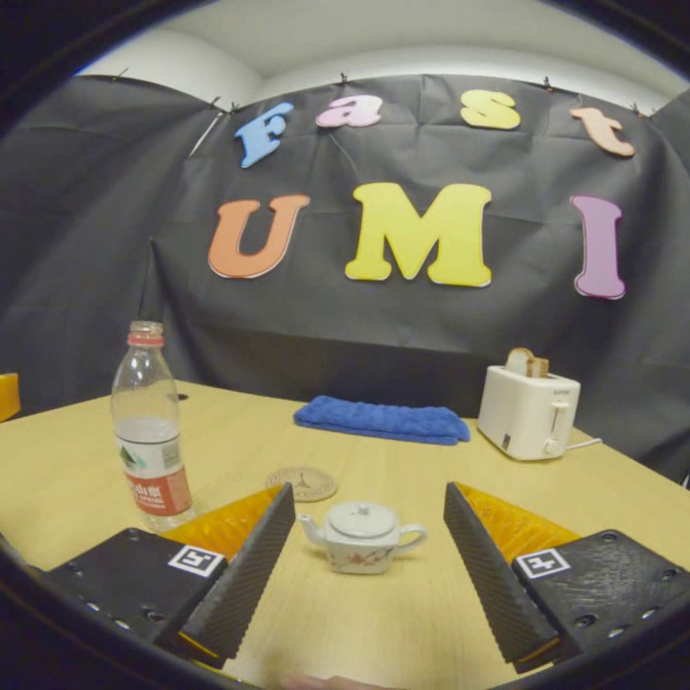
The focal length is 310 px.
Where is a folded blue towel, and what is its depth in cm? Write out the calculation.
Position in the image: (383, 421)
Edges: (297, 411), (468, 429)
Size in the image = √((468 − 297)² + (429 − 411)²) = 172 px
True size ≈ 36.8 cm
Depth = focal length × true size ÷ size in the image = 310 × 36.8 ÷ 172 = 66.3 cm
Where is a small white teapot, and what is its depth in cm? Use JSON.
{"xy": [361, 538], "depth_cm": 19.3}
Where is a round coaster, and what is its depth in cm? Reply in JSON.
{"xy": [302, 483], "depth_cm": 35.8}
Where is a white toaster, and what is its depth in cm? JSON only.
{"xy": [530, 410], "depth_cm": 46.5}
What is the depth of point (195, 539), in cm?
7.8
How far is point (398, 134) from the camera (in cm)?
71.4
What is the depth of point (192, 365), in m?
0.860
